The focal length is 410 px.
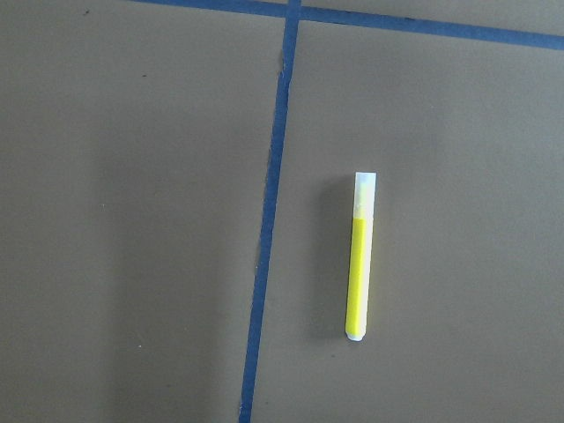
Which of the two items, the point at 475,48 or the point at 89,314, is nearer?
the point at 475,48

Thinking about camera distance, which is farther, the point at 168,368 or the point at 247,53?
the point at 168,368

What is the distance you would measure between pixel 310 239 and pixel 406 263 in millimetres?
79

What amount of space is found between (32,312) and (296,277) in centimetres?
21.9

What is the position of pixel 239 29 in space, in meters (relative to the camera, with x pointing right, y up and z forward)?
(-0.033, 0.138, 0.312)

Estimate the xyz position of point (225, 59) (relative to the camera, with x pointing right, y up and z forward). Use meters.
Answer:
(-0.045, 0.116, 0.314)

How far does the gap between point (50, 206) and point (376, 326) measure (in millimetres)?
279

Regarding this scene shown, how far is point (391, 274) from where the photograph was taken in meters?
0.33

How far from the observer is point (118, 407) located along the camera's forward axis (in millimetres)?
340

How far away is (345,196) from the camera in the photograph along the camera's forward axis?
0.32 meters

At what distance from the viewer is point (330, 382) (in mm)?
335

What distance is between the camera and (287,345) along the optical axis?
1.092 feet

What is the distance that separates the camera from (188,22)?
0.31 m

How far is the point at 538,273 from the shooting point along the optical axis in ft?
1.06

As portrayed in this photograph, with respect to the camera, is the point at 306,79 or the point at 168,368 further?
the point at 168,368

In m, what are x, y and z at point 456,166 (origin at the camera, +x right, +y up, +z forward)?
(0.135, 0.034, 0.318)

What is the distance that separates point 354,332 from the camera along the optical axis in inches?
12.64

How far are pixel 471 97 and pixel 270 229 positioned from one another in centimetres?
18.5

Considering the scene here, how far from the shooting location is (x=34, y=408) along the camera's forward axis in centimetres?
34.1

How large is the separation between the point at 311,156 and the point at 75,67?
7.74 inches

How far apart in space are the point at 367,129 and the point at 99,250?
23.4cm
